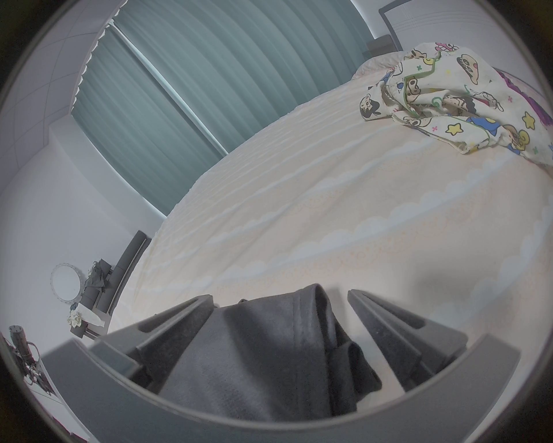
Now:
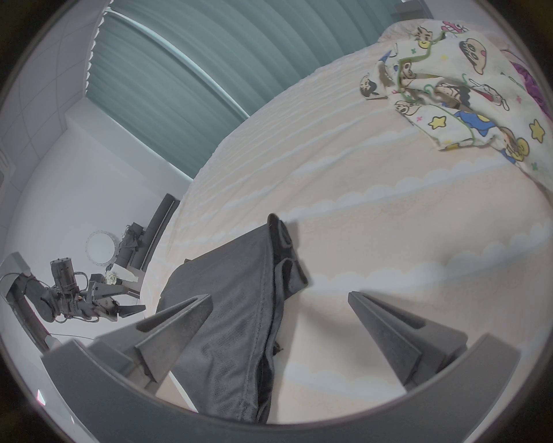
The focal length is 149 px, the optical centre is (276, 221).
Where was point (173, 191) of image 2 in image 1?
[145, 229]
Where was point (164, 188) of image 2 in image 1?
[136, 225]
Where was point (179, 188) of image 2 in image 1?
[152, 226]
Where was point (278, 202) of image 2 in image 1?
[294, 230]
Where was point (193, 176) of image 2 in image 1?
[168, 213]
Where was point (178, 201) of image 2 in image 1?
[149, 239]
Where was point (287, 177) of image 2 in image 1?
[300, 199]
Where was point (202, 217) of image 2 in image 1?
[178, 256]
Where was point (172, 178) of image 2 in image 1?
[145, 215]
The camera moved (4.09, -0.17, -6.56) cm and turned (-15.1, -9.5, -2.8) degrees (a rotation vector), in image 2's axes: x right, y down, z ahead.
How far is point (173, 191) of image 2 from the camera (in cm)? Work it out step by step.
Match in image 1: (145, 229)
Lens distortion: too large to triangulate
Estimated depth ≈ 209.2 cm
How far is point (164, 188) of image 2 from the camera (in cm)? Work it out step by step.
Match in image 1: (136, 225)
Lens distortion: too large to triangulate
Estimated depth ≈ 198.5 cm
